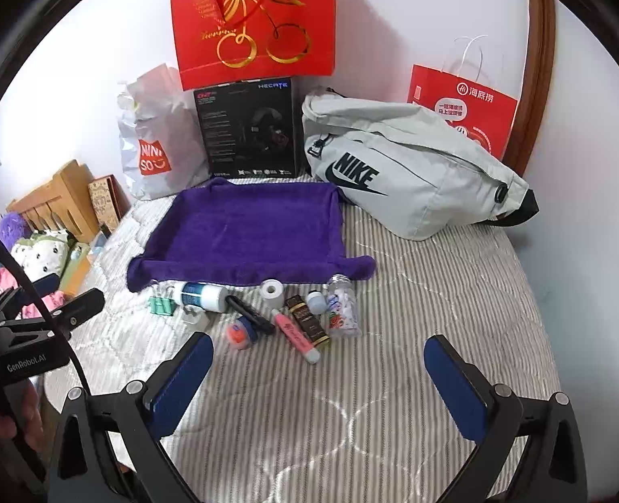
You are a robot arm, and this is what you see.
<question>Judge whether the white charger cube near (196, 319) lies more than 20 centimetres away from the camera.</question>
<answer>Yes.</answer>
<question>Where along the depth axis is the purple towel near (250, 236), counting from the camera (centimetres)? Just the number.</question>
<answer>41.4</answer>
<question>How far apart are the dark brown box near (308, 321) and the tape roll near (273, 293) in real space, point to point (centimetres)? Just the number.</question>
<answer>5.7</answer>
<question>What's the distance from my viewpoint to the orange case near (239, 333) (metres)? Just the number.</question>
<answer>0.280</answer>
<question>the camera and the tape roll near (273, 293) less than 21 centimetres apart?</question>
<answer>No.</answer>
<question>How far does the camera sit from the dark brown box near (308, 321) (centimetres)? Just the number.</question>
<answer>30.0</answer>
